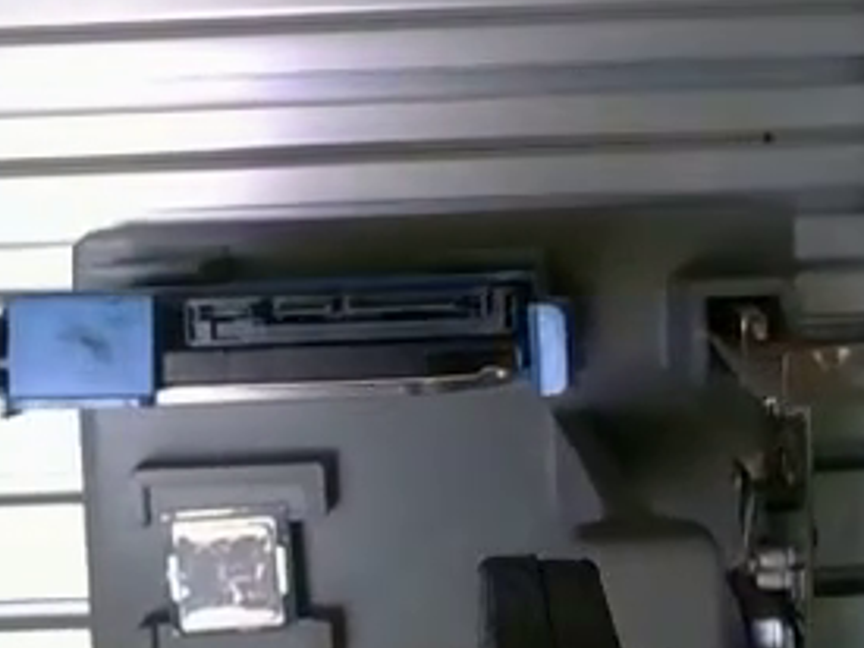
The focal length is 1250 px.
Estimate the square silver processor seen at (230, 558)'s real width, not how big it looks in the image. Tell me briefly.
Looks like 3.5 cm.
